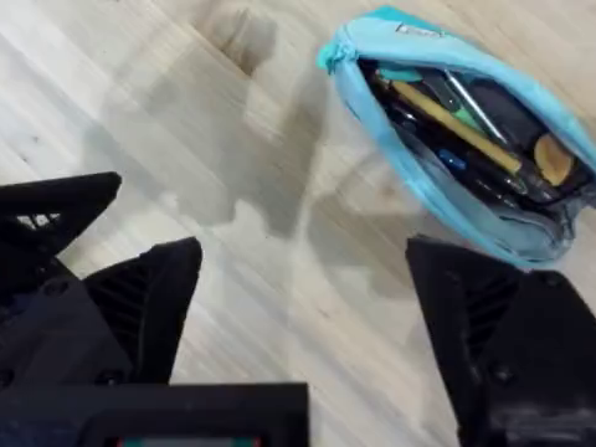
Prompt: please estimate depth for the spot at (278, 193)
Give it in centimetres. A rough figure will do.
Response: It's about 42 centimetres away.

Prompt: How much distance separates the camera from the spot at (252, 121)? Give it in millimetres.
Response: I'd say 417 millimetres.

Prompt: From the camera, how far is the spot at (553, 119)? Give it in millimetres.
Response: Roughly 271 millimetres from the viewpoint.

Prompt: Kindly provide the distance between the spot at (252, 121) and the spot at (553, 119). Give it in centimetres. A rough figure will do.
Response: Approximately 25 centimetres.

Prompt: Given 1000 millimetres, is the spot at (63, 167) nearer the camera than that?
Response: yes

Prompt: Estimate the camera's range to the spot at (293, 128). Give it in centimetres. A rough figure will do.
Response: The spot at (293, 128) sits about 41 centimetres away.

